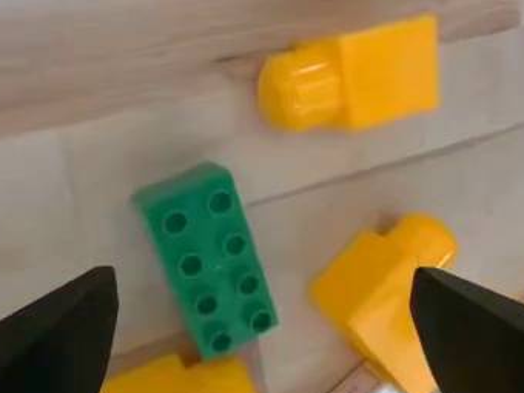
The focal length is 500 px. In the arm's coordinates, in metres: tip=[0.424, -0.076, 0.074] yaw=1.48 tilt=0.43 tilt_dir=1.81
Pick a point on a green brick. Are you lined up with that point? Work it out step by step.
Green brick: pixel (188, 205)
Spot straight below the gripper: (184, 228)
Offset right in the image ≈ 0.001 m
Offset up in the image ≈ 0.007 m
Image right, in the arm's axes = (cos(yaw), sin(yaw)) = (cos(1.48), sin(1.48)) = (0.091, 0.996)
Image up, in the arm's axes = (-sin(yaw), cos(yaw)) = (-0.996, 0.091)
Move = offset right · image right + offset up · image up = 0.001 · (0.091, 0.996) + 0.007 · (-0.996, 0.091) = (-0.007, 0.002) m
New position = tip + move = (0.424, -0.076) + (-0.007, 0.002) = (0.417, -0.074) m
Length of the move = √((-0.007)² + 0.002²) = 0.007 m
Lined up (within 0.02 m)? 0.007 < 0.02, so yes
